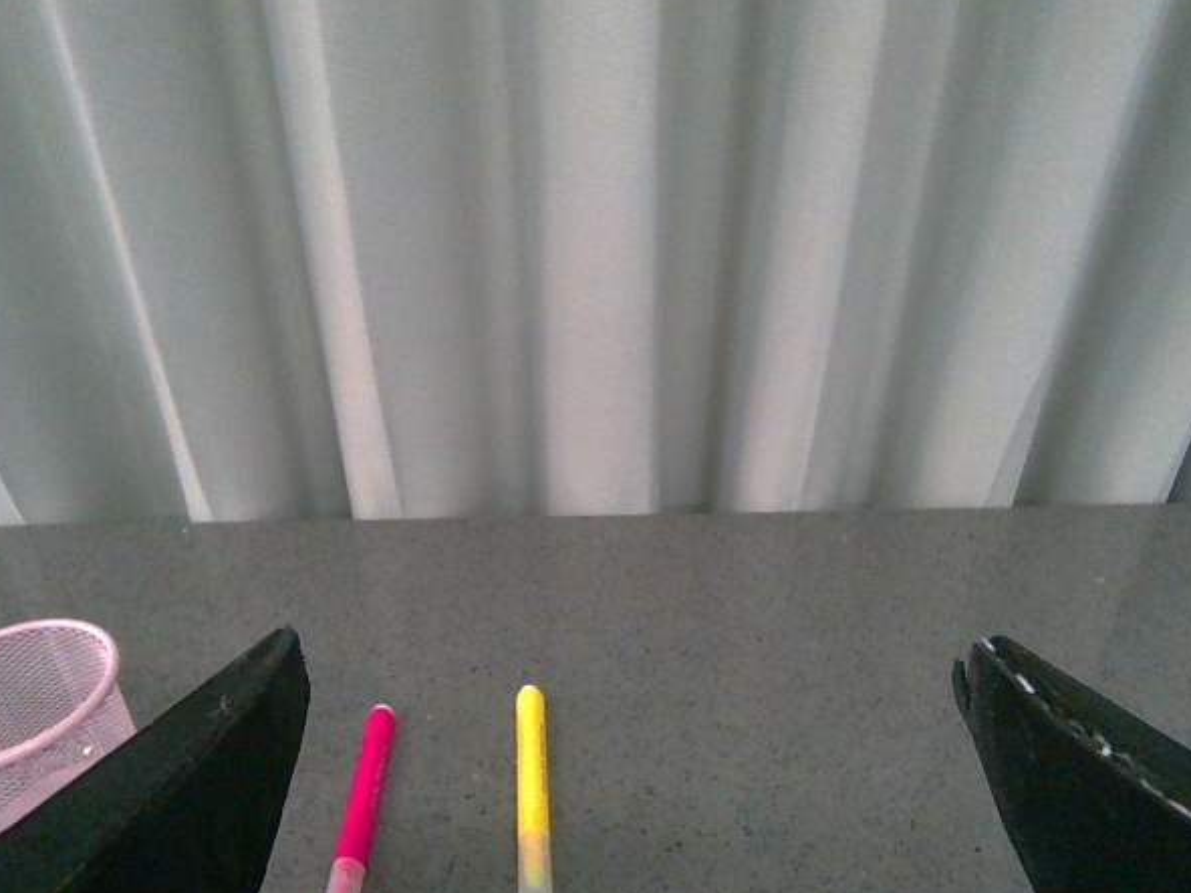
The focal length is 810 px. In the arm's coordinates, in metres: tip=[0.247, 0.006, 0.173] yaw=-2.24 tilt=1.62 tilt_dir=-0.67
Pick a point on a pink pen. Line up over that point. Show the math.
Pink pen: at (357, 835)
Going straight down, the gripper lands: below the picture
Error right in the picture ≈ -0.111 m
Error up in the picture ≈ 0.184 m
Picture right, in the arm's axes = (cos(yaw), sin(yaw)) = (cos(-2.24), sin(-2.24)) = (-0.620, -0.784)
Picture up, in the arm's axes = (-sin(yaw), cos(yaw)) = (0.784, -0.620)
Move = error right · picture right + error up · picture up = -0.111 · (-0.620, -0.784) + 0.184 · (0.784, -0.620) = (0.213, -0.027) m
Target = tip + move = (0.247, 0.006) + (0.213, -0.027) = (0.460, -0.021) m
Length of the move = √(0.213² + (-0.027)²) = 0.215 m
Lined up already (within 0.02 m)? 0.215 ≥ 0.02, so no
